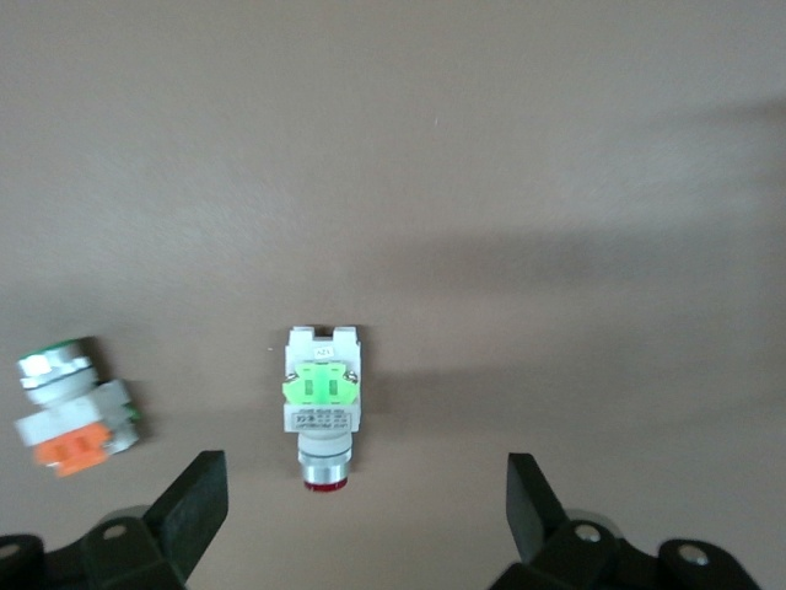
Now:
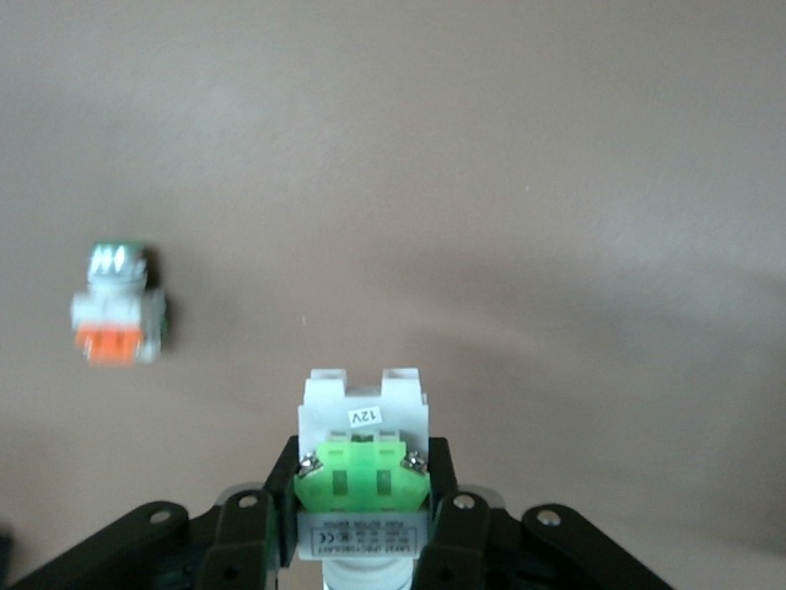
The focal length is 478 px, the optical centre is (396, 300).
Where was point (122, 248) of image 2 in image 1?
[54, 352]
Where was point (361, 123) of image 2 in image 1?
[245, 129]
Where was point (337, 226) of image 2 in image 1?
[264, 241]
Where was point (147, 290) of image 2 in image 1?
[99, 386]
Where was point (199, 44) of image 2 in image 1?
[55, 119]
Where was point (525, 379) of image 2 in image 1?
[521, 317]
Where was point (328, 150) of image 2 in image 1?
[224, 169]
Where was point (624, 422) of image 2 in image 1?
[643, 318]
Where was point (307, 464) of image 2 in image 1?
moved
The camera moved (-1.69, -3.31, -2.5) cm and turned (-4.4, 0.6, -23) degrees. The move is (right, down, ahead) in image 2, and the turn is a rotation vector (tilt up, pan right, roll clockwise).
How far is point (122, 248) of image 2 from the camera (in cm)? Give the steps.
Match in image 1: (54, 352)
Lens distortion: small
Corrected for the turn = (54, 352) rotated by (4.4, -0.6, 23) degrees = (59, 176)
Disparity in y = 176 - 248 = -72 px
Pixels from centre = 176 - 300 = -124 px
Depth = (focal length * move down - pixels from centre * move ahead) / disparity = (478 * (-3.31) - (-124) * (-2.5)) / (-72) = (-1582.18 - 310) / (-72) = -1892.18 / (-72) = 26.3 cm
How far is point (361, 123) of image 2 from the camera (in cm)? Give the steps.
Match in image 1: (245, 129)
Lens distortion: small
Corrected for the turn = (245, 129) rotated by (4.4, -0.6, 23) degrees = (324, 38)
Disparity in y = 38 - 123 = -85 px
Pixels from centre = 38 - 300 = -262 px
Depth = (focal length * move down - pixels from centre * move ahead) / disparity = (478 * (-3.31) - (-262) * (-2.5)) / (-85) = (-1582.18 - 655) / (-85) = -2237.18 / (-85) = 26.3 cm
